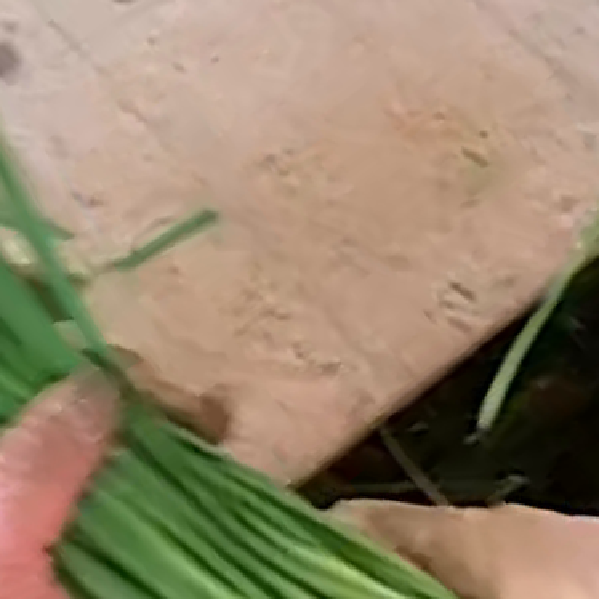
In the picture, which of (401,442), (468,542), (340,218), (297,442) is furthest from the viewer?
(401,442)

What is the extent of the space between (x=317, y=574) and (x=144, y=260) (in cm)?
19.6

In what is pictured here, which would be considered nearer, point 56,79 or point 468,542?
point 468,542

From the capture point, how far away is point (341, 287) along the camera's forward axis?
1.516 ft

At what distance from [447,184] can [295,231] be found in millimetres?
65

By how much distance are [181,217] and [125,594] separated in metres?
0.22

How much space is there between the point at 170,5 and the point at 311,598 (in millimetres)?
310

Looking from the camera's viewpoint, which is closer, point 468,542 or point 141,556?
point 141,556

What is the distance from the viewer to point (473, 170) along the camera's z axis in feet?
1.60

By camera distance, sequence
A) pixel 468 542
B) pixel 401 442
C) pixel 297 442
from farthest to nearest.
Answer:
pixel 401 442 > pixel 297 442 > pixel 468 542

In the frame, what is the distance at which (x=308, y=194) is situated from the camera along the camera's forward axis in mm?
482

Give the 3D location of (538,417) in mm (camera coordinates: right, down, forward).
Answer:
(155, 76, 788)

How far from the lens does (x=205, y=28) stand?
51.7 centimetres

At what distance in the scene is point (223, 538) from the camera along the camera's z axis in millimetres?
286

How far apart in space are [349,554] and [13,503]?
88 mm

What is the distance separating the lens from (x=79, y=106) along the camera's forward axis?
49.3 cm

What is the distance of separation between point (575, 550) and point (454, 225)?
195mm

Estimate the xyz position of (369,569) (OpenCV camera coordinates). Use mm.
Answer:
(17, 68, 307)

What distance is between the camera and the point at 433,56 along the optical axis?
1.692ft

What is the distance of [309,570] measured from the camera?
297mm

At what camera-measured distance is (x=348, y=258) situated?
46.8 cm

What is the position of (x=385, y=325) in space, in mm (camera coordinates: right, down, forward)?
(32, 10, 455)

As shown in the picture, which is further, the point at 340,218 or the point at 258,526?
the point at 340,218
